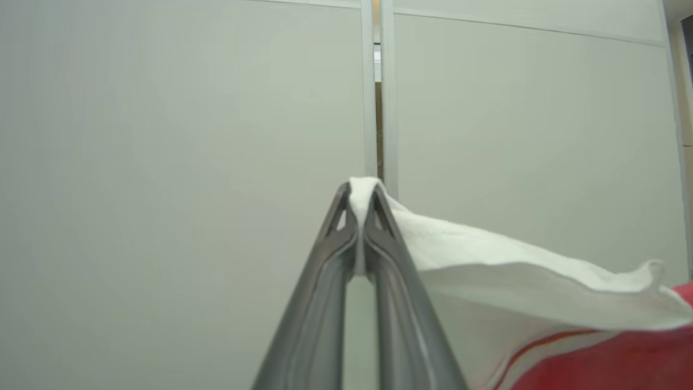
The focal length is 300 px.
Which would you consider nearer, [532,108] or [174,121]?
[174,121]

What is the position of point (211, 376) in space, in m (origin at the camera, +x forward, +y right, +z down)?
(0.680, -0.297, 0.401)

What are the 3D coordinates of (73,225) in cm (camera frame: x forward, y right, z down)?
(64.0, -59.1, 6.7)

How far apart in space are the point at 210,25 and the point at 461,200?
765mm

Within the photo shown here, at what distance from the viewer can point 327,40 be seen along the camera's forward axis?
2.416ft

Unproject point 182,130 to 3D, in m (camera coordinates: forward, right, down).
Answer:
(0.679, -0.375, -0.148)

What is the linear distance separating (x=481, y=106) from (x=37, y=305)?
1149 mm

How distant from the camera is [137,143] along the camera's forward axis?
26.10 inches

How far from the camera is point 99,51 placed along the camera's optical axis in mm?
651

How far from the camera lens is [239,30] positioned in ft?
2.304

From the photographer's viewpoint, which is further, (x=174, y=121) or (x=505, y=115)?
(x=505, y=115)

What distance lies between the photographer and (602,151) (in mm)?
856

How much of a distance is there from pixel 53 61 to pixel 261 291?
0.704 m

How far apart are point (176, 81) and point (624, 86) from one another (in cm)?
128.5

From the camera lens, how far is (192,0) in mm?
686

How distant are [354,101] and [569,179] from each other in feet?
2.139

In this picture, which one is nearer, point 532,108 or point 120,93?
point 120,93

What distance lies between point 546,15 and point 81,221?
4.421 ft

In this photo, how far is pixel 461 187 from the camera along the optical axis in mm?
785

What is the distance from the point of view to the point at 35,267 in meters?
0.627

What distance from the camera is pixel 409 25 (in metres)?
0.773
